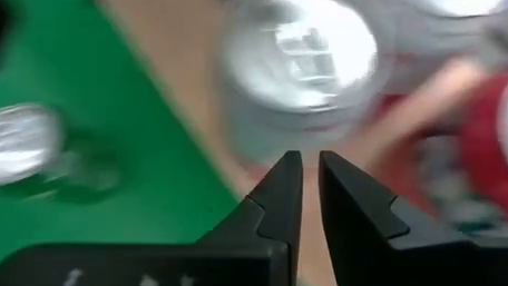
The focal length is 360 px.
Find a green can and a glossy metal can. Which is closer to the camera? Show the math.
Green can: pixel (25, 156), depth ~ 23.3 cm
Glossy metal can: pixel (304, 67), depth ~ 11.7 cm
Compare the depths: 11.7 < 23.3
Answer: glossy metal can
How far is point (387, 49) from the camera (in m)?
0.124
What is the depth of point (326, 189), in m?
0.091
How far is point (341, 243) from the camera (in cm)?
8.1
